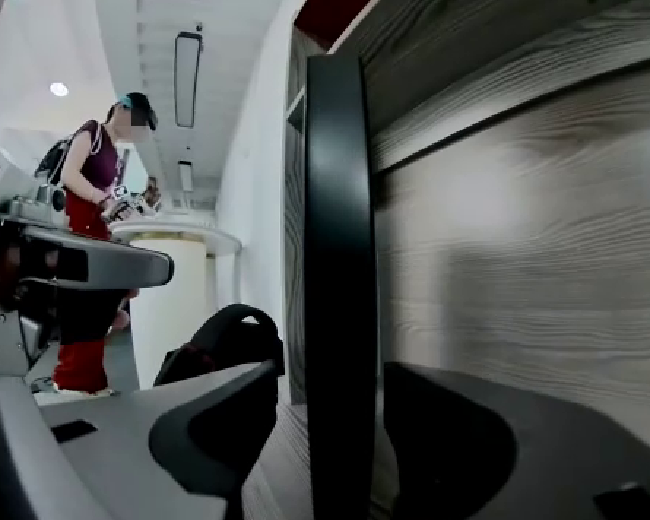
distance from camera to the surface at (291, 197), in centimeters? About 24.5 cm.
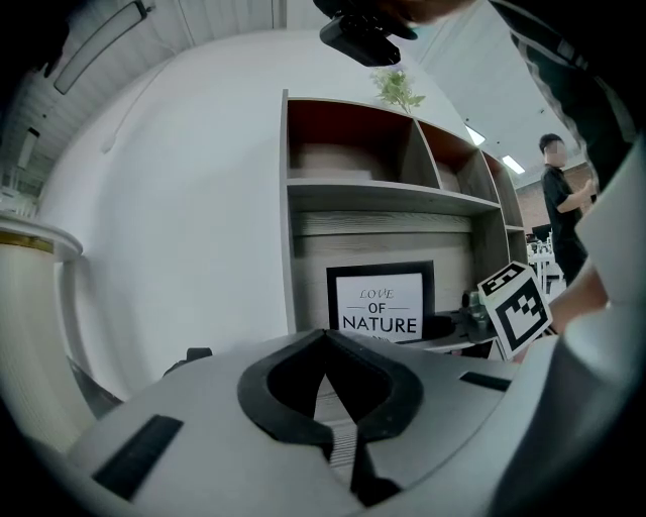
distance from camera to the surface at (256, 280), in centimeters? About 34.8 cm.
